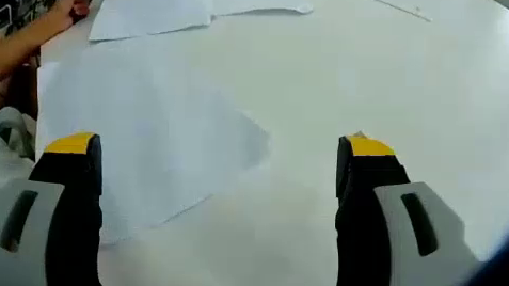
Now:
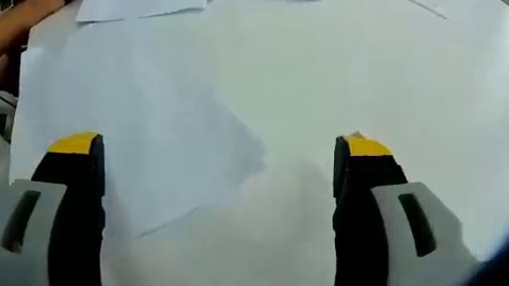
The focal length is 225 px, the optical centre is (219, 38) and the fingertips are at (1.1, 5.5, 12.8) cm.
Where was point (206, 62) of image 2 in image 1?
[214, 71]
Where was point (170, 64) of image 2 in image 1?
[182, 75]
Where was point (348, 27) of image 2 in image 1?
[340, 35]
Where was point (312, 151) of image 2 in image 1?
[313, 154]
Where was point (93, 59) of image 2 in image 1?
[110, 73]
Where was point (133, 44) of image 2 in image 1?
[146, 59]
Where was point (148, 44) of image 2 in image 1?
[160, 58]
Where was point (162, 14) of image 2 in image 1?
[170, 31]
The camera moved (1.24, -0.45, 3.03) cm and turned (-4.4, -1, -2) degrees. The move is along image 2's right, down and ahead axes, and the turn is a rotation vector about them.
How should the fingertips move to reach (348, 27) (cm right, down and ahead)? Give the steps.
In image 1: (340, 35)
Lens distortion: too large to triangulate
Depth ≈ 24.7 cm
Right of the camera ≈ 16.1 cm
Down from the camera ≈ -1.4 cm
From the fingertips = (right, down, depth) − fingertips = (16.1, -1.4, 24.7) − (1.1, 5.5, 12.8) = (15.0, -6.9, 11.9) cm
Between the fingers? no
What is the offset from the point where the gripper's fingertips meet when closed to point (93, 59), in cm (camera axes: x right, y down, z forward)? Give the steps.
In image 1: (110, 73)
Lens distortion: too large to triangulate
Depth ≈ 23.9 cm
Right of the camera ≈ -15.1 cm
Down from the camera ≈ 2.5 cm
From the fingertips = (right, down, depth) − fingertips = (-15.1, 2.5, 23.9) − (1.1, 5.5, 12.8) = (-16.2, -3.0, 11.1) cm
Between the fingers? no
